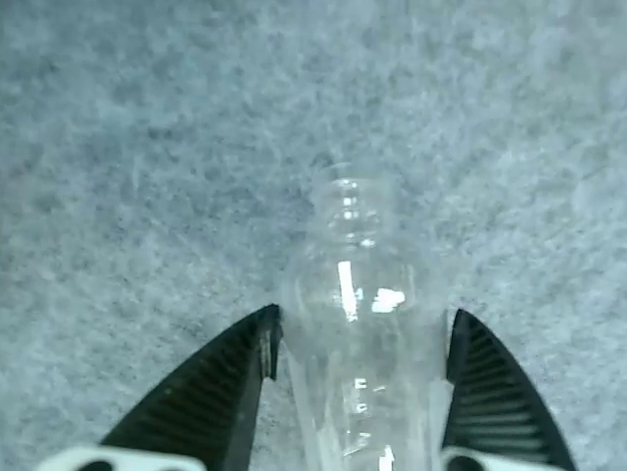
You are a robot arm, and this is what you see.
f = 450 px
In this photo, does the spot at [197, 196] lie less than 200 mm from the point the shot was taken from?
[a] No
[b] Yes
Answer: b
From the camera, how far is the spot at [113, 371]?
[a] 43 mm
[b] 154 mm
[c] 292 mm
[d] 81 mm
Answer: b
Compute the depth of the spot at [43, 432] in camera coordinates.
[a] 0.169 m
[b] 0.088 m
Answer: a
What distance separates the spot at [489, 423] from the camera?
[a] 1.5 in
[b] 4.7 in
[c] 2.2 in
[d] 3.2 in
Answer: d
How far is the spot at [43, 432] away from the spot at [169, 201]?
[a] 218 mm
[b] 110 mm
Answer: b
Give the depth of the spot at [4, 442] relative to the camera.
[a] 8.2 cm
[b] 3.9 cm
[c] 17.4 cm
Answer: c
